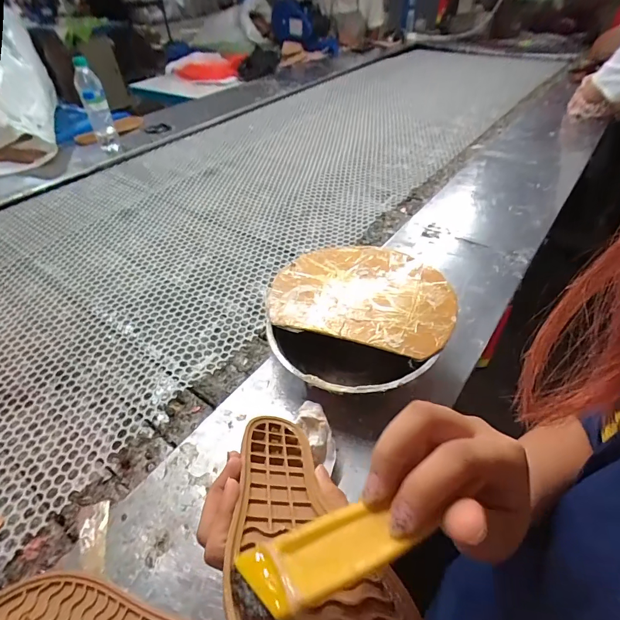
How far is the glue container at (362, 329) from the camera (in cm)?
51.4
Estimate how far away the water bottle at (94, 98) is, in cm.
103.1
